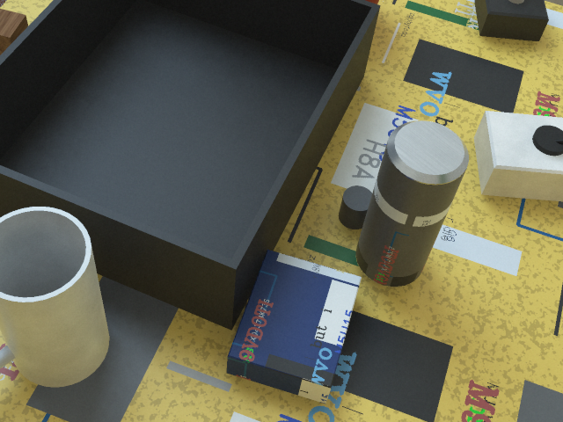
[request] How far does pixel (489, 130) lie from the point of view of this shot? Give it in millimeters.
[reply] Around 650 mm.
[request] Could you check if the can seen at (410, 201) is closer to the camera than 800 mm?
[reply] Yes.
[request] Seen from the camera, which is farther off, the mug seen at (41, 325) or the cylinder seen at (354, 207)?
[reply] the cylinder
